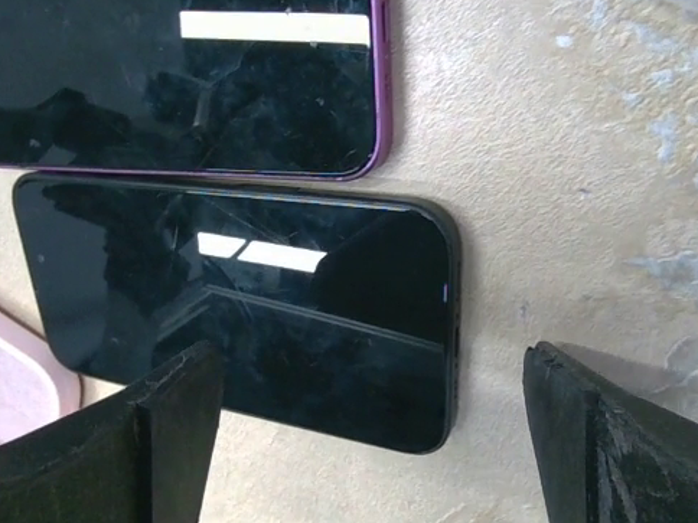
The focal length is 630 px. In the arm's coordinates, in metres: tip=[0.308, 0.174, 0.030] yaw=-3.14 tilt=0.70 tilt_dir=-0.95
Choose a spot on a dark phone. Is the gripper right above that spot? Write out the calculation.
Dark phone: pixel (306, 280)
Spot straight below the gripper: (394, 336)
Offset right in the picture ~ -0.025 m
Offset up in the picture ~ 0.012 m
Picture right, in the arm's axes = (cos(yaw), sin(yaw)) = (cos(-3.14), sin(-3.14)) = (-1.000, -0.002)
Picture up, in the arm's axes = (-sin(yaw), cos(yaw)) = (0.002, -1.000)
Move = offset right * picture right + offset up * picture up = -0.025 * (-1.000, -0.002) + 0.012 * (0.002, -1.000) = (0.025, -0.012) m
Goal = tip + move = (0.308, 0.174) + (0.025, -0.012) = (0.333, 0.162) m
Length of the move = sqrt(0.025**2 + (-0.012)**2) = 0.028 m
Lined up (within 0.02 m)? 0.028 >= 0.02, so no
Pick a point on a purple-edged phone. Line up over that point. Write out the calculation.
Purple-edged phone: pixel (153, 54)
Spot straight below the gripper: (394, 336)
Offset right in the picture ~ -0.066 m
Offset up in the picture ~ 0.068 m
Picture right, in the arm's axes = (cos(yaw), sin(yaw)) = (cos(-3.14), sin(-3.14)) = (-1.000, -0.002)
Picture up, in the arm's axes = (-sin(yaw), cos(yaw)) = (0.002, -1.000)
Move = offset right * picture right + offset up * picture up = -0.066 * (-1.000, -0.002) + 0.068 * (0.002, -1.000) = (0.066, -0.068) m
Goal = tip + move = (0.308, 0.174) + (0.066, -0.068) = (0.374, 0.106) m
Length of the move = sqrt(0.066**2 + (-0.068)**2) = 0.095 m
Lined up to begin with (within 0.02 m)? 0.095 >= 0.02, so no
